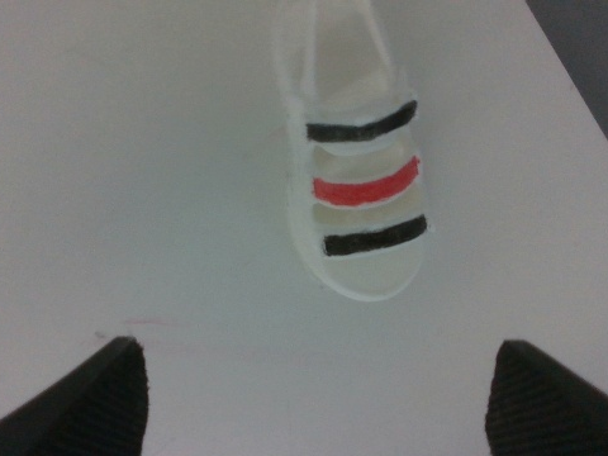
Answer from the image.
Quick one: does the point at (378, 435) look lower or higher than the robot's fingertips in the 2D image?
lower

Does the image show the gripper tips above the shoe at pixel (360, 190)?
no

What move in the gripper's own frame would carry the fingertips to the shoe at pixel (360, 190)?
right 0.9 inches, up 0.2 inches, forward 4.7 inches

